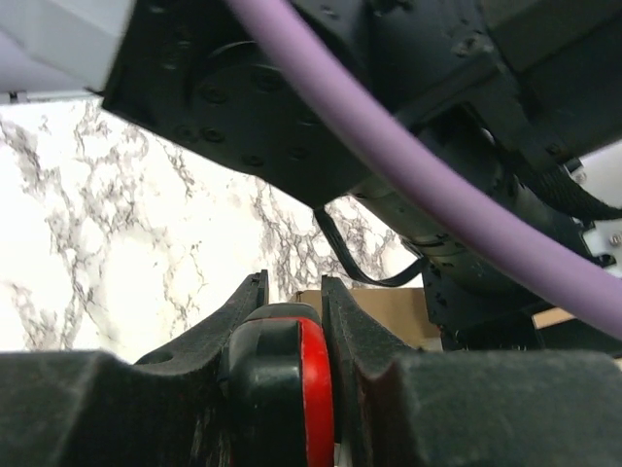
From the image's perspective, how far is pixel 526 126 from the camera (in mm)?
115

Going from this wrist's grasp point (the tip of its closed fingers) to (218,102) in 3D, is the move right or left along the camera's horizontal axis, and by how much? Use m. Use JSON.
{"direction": "left", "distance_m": 0.017}

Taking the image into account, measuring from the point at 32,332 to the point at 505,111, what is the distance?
0.42m

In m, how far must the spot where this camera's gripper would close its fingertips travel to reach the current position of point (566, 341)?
0.14

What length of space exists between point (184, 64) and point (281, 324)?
65 millimetres

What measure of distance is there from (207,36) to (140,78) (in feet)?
0.08

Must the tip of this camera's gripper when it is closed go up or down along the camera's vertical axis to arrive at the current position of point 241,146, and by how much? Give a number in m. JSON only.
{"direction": "up", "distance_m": 0.044}

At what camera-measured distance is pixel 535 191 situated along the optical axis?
0.16 meters

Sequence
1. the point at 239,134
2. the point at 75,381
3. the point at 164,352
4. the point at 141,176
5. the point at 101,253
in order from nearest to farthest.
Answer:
the point at 75,381, the point at 164,352, the point at 239,134, the point at 101,253, the point at 141,176

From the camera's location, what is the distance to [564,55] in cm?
10.0

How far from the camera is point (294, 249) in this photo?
0.47m

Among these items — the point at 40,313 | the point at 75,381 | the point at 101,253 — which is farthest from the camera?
the point at 101,253

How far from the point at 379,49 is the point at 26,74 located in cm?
56.5

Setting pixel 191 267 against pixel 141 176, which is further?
pixel 141 176

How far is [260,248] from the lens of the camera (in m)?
0.46

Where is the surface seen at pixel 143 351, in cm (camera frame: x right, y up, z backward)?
(-16.5, -11.1, -36.6)

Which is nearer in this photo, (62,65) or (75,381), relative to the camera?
(75,381)

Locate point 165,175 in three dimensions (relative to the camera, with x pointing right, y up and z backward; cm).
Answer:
(-18.4, 7.5, -47.2)

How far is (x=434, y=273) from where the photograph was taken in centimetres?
22.8

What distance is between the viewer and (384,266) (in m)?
0.49

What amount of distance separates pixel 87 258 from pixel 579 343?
425mm

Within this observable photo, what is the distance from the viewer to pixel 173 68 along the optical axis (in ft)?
0.29

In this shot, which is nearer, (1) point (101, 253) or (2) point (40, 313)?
(2) point (40, 313)

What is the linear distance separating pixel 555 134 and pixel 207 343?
0.12 m

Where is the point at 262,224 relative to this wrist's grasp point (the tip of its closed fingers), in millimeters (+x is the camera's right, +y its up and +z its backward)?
(-57, 34, -324)

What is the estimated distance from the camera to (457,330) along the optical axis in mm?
202

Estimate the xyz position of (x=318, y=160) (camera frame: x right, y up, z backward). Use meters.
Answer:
(0.001, 0.022, -0.109)
